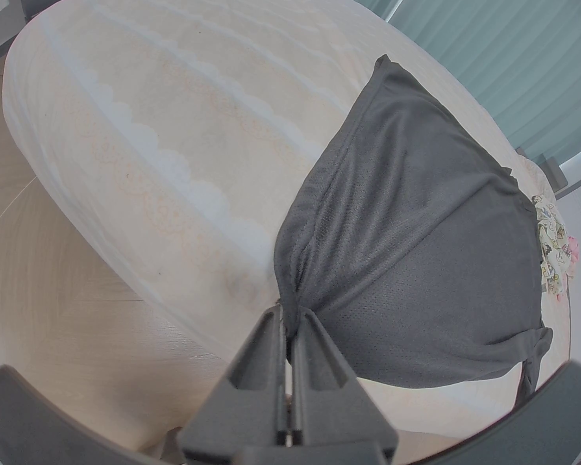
Say the depth of point (313, 62). Answer in a sentence.
In camera coordinates, point (313, 62) has a depth of 0.184 meters.
Please report the distance between the lens and point (170, 304). Answer in a sentence.
Point (170, 304) appears at a camera distance of 0.106 meters.
What distance separates point (437, 252) from the camera? Answer in a sentence.
The camera depth at point (437, 252) is 0.137 meters.
Point (297, 23) is how far from the camera? Answer in a sentence.
From where the picture was taken, point (297, 23) is about 0.224 meters away.
